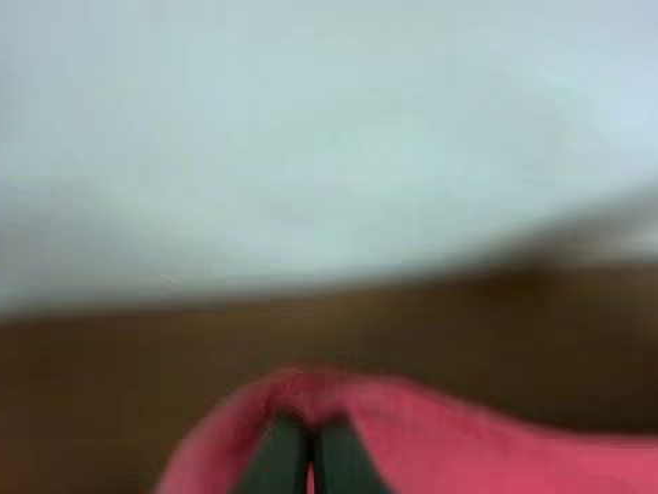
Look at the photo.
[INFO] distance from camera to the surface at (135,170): 31.6 cm
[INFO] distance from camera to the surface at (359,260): 46.5 cm
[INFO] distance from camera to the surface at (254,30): 25.4 cm
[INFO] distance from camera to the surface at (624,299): 53.6 cm
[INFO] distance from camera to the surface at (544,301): 51.7 cm
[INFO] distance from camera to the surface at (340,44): 27.2 cm
